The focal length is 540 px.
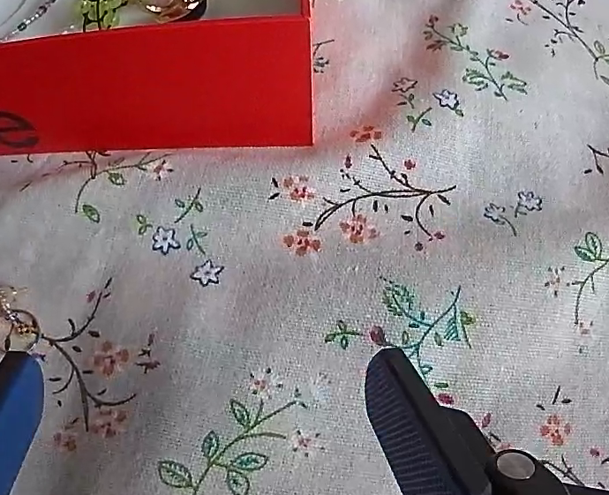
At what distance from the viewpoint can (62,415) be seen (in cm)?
14.4

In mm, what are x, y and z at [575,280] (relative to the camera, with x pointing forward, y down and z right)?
(163, 11, 89)

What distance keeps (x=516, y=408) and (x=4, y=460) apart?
0.136 m

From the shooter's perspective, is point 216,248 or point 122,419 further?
point 216,248

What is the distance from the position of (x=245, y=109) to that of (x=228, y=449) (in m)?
0.102

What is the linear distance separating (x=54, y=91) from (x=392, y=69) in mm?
125

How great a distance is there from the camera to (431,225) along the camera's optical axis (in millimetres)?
174

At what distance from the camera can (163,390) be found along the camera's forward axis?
0.483 feet

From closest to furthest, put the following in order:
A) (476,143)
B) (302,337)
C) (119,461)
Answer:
(119,461)
(302,337)
(476,143)

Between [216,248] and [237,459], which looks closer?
[237,459]

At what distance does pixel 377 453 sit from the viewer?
14.3cm

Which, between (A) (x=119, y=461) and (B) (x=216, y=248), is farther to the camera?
(B) (x=216, y=248)

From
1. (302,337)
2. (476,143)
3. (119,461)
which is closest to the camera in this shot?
(119,461)

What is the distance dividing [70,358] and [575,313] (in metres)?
0.159

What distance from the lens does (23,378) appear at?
0.096m

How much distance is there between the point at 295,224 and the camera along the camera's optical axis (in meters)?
0.174

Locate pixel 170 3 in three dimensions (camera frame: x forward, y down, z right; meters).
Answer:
(0.159, -0.079, -0.041)

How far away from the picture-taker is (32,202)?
0.167 meters

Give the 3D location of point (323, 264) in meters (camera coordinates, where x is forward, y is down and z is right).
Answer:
(0.168, 0.005, 0.006)

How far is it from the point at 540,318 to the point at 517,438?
37 mm

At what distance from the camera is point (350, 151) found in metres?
0.178

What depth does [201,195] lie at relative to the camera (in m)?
0.171

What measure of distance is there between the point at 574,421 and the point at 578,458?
12mm
